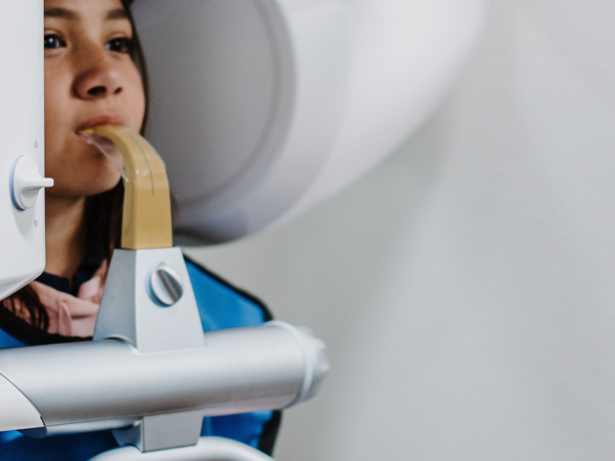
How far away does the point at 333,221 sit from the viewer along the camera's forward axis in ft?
4.26

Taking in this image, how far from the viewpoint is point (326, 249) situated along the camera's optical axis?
1310 millimetres

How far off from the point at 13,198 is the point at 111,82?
35 centimetres

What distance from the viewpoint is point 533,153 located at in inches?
45.5

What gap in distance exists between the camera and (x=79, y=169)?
0.90 metres

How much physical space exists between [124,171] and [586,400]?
615 millimetres

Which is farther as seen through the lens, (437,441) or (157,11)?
(437,441)

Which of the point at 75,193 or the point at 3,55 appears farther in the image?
the point at 75,193

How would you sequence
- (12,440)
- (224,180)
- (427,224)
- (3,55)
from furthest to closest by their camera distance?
1. (427,224)
2. (224,180)
3. (12,440)
4. (3,55)

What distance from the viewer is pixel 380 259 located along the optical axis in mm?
1257

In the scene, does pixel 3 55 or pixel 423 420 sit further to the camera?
pixel 423 420

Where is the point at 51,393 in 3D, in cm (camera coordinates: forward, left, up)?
(68, 18, -12)

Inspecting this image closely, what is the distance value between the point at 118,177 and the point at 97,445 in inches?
10.1

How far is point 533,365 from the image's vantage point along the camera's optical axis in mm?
1165

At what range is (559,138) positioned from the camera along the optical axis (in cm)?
114

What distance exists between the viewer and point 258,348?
817mm

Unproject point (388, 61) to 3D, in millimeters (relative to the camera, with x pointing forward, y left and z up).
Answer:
(947, -78, 164)

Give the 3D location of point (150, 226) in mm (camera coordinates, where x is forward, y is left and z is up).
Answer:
(794, 131, 3)

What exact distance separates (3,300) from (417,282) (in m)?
0.56

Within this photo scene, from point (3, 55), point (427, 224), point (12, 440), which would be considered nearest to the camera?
point (3, 55)

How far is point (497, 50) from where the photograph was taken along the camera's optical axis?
1171 mm

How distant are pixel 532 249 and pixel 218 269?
0.48 metres

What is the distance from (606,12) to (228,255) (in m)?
0.61
